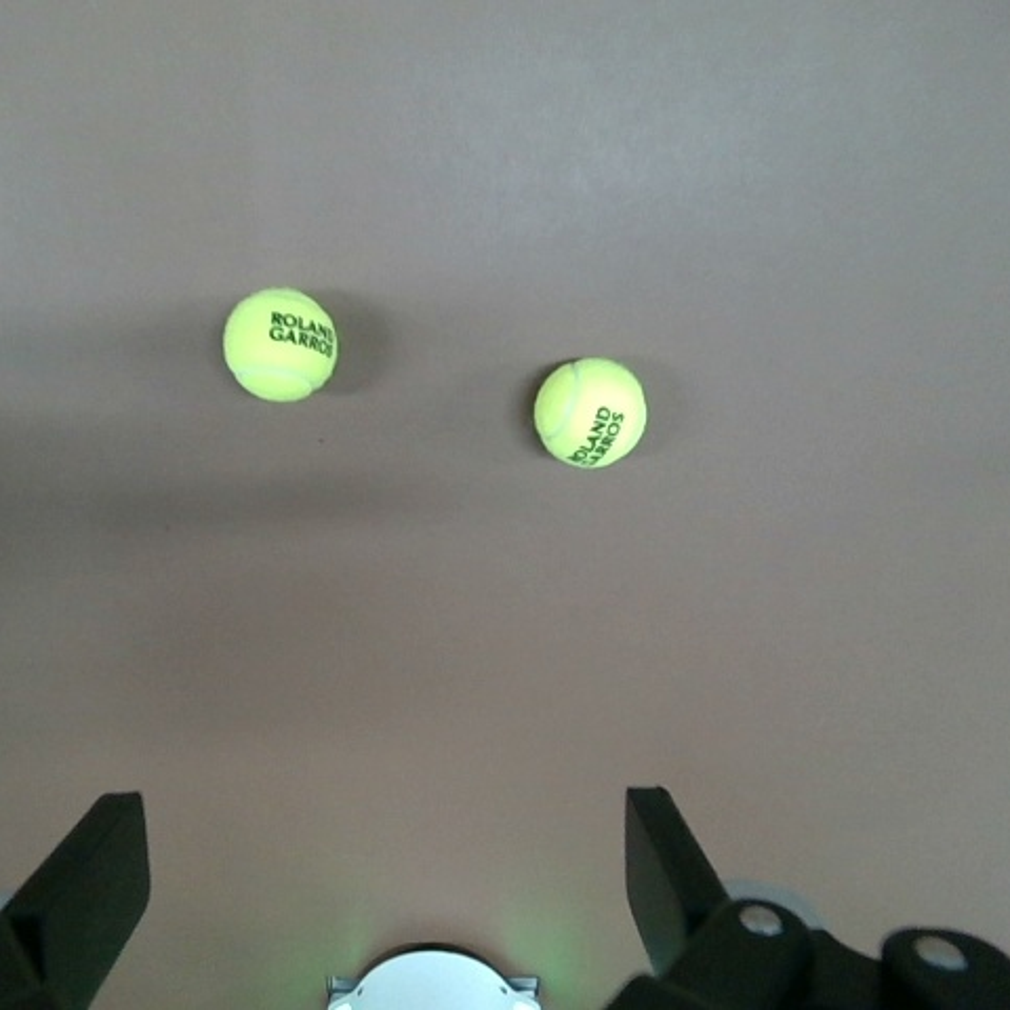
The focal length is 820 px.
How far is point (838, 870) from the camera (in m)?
0.668
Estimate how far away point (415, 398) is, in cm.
54.5
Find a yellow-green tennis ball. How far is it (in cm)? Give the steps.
Pixel: (278, 331)
Edges: (224, 345), (337, 345)
Apparent span = 337 − 224 = 113 px
Actual span ≈ 6.7 cm
Distance from the camera = focal length × actual span / apparent span = 820 × 6.7 / 113 = 48.6 cm
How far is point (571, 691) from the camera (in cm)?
61.6
